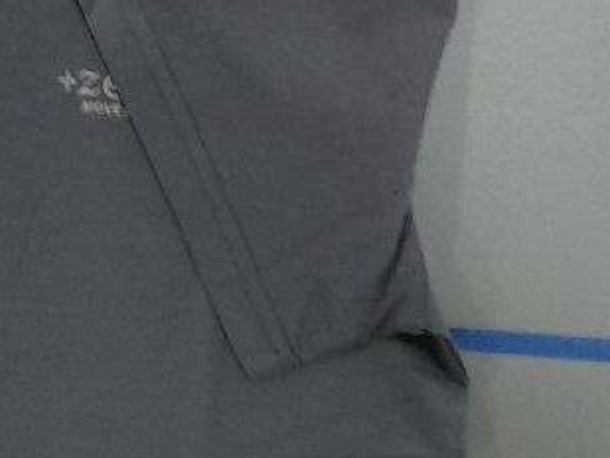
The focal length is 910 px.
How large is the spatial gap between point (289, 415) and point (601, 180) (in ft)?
0.514

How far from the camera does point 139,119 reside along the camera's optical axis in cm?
36.7

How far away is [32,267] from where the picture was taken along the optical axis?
0.379 metres

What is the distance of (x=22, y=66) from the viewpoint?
36.9cm

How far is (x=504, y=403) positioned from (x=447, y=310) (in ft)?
0.144

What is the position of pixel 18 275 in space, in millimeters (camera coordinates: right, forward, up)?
(-114, 380, -18)

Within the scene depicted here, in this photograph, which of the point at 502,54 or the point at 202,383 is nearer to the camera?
the point at 502,54

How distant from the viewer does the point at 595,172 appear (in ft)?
1.171

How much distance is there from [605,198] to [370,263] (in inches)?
3.83

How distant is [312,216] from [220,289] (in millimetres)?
48

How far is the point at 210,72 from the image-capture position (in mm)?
362

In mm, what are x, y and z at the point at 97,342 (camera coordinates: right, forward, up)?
(-83, 380, -45)

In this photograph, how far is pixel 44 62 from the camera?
1.208 ft

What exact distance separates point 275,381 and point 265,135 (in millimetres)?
99

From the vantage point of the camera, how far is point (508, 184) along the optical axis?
36.1cm

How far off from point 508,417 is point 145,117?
18.9 cm

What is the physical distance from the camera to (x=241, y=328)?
37.3 cm

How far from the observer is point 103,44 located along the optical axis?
1.195 ft

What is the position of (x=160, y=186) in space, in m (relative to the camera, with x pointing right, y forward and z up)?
(-0.057, 0.370, 0.017)

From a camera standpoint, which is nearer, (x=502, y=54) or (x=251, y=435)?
(x=502, y=54)
